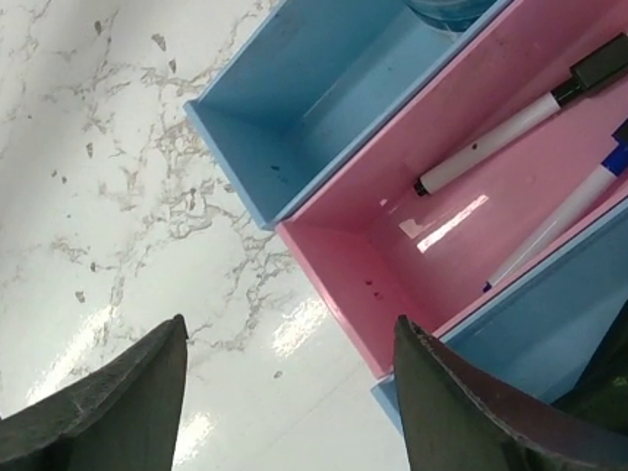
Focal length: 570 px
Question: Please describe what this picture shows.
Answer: The picture shows a pink bin holding two markers between two blue bins on a white marbled surface, with dark gripper fingers visible at the bottom edge.

Question: Depth estimate for the pink bin at pixel (416, 246), please. Answer in cm. Return JSON.
Answer: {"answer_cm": 28.1}

Question: How far is the point at (343, 335) from where the picture was taken? Answer in cm. Return JSON.
Answer: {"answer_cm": 30.2}

Question: Which is closer to the camera if you compare the point at (470, 98) and the light blue bin at pixel (312, 79)? Return JSON.
Answer: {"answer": "point at (470, 98)"}

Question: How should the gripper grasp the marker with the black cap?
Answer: Grip it gently across its barrel.

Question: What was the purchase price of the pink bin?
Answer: The price of the pink bin cannot be determined from the photo.

